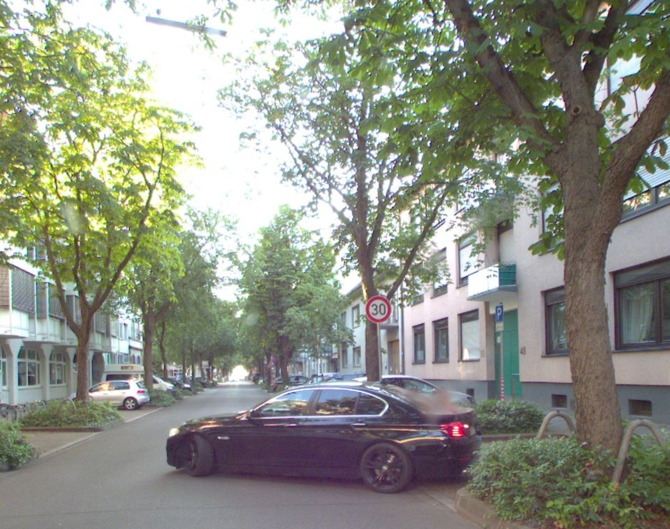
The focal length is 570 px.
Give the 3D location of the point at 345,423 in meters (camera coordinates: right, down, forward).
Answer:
(0.12, 2.12, 7.49)

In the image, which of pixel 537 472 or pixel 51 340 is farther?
pixel 51 340

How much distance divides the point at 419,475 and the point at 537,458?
1.82 m

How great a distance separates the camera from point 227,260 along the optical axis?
3214 cm

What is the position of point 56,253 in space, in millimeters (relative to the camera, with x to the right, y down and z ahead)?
(-8955, -338, 18029)

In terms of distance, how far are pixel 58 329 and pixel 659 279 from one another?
89.7 ft

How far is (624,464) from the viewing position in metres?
5.16

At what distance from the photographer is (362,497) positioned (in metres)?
6.78

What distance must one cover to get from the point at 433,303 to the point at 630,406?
13.7 m

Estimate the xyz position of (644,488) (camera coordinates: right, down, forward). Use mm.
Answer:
(2685, 1924, 4910)

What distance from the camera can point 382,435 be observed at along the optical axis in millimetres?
7270

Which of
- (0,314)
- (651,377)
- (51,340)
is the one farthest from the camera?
(51,340)

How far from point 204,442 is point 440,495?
11.8 ft

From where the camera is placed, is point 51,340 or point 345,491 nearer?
point 345,491

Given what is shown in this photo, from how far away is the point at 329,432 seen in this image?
24.6 feet

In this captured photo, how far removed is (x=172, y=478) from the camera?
797 cm

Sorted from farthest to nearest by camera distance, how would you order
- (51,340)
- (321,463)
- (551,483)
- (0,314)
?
(51,340), (0,314), (321,463), (551,483)

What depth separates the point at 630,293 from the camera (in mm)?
14685

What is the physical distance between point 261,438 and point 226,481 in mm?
802

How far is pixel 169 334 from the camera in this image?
133ft

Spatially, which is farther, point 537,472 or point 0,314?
point 0,314

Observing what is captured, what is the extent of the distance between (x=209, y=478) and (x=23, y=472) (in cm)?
379

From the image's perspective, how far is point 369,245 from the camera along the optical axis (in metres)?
14.0
